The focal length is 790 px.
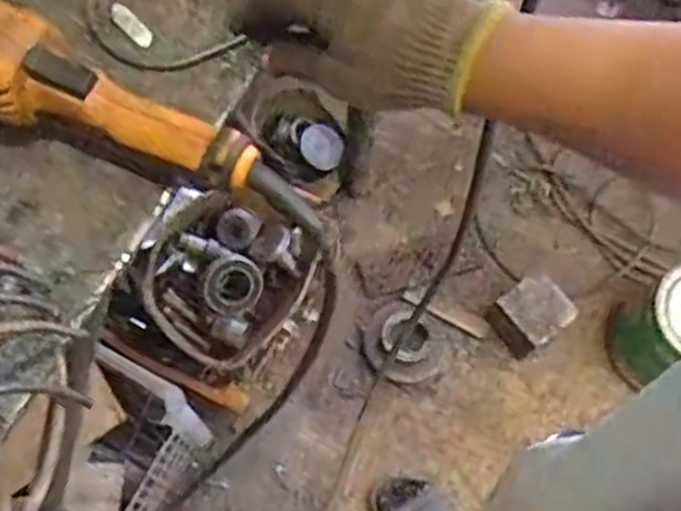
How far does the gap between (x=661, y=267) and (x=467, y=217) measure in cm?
35.0

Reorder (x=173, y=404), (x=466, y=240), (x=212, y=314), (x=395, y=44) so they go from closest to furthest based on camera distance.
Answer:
1. (x=395, y=44)
2. (x=173, y=404)
3. (x=212, y=314)
4. (x=466, y=240)

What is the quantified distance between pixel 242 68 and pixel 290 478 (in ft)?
2.964

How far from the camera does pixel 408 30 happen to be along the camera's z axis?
1.397ft

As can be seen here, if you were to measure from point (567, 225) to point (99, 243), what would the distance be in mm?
1126

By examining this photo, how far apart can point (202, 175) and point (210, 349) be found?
78.0 centimetres

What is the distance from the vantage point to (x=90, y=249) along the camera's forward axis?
0.435 metres

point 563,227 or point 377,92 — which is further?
point 563,227

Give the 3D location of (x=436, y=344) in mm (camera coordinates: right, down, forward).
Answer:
(162, 150, 1334)

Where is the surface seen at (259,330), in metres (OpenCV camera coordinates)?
(-0.128, 0.118, 1.240)

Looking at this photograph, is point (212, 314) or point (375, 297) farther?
point (375, 297)

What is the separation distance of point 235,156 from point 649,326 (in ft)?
3.180

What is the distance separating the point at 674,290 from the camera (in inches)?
47.07

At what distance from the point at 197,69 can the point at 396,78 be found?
13.0 centimetres

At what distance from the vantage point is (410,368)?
4.285 feet

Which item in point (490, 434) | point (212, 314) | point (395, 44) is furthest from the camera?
point (490, 434)

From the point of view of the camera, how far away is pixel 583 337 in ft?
4.587

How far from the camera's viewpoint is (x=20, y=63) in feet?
1.360

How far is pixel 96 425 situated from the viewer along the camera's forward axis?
1069 millimetres

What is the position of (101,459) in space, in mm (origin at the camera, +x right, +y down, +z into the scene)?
(-323, 276, 1073)

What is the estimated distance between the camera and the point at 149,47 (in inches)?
19.11

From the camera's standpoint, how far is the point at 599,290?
1420mm

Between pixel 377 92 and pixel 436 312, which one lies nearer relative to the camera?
pixel 377 92
